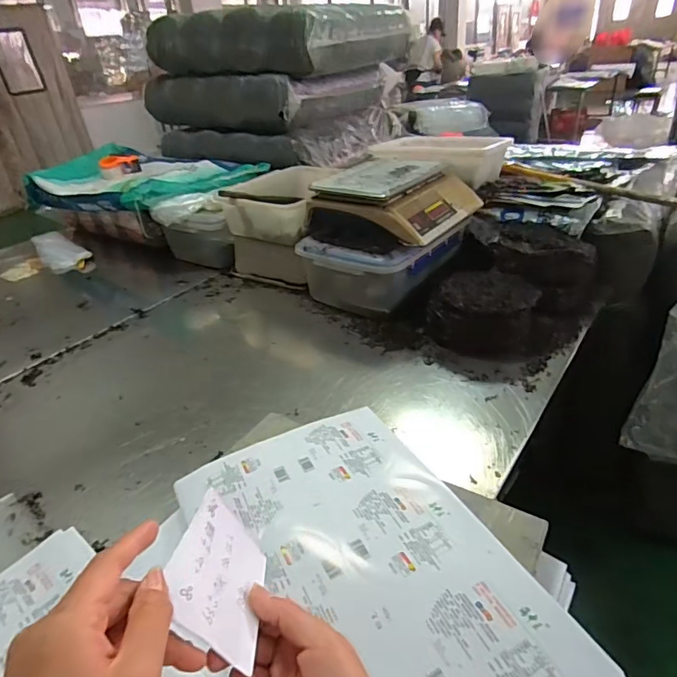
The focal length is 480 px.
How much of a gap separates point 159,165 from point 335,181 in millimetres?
1221

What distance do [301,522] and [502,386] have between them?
1.576ft

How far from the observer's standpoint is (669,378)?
108.0cm

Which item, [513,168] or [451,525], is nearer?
[451,525]

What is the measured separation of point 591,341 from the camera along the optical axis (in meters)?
1.390

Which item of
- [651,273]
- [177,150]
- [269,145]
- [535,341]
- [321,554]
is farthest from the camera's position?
[177,150]

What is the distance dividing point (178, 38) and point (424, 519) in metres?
2.190

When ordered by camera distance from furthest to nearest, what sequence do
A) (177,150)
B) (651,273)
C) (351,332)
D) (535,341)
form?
(177,150) > (651,273) > (351,332) > (535,341)

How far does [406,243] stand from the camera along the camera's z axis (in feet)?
3.508

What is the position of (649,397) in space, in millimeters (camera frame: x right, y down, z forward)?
(724, 139, 1110)

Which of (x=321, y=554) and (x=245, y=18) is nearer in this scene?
(x=321, y=554)

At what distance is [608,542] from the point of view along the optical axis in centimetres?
135.9

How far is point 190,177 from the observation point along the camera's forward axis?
172.8 cm

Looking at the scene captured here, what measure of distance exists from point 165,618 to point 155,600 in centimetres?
1.1

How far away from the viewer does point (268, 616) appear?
32.5cm

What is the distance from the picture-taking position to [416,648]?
0.493 meters

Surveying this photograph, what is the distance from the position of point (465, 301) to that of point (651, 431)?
0.550 m

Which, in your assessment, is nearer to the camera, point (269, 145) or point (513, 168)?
point (513, 168)

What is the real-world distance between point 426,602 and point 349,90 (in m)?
2.023

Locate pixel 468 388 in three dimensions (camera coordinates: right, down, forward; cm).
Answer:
(25.1, 9.6, 91.7)

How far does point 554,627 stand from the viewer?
0.489m

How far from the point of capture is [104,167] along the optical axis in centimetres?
206.1

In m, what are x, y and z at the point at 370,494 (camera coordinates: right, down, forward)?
(0.044, 0.213, 0.649)
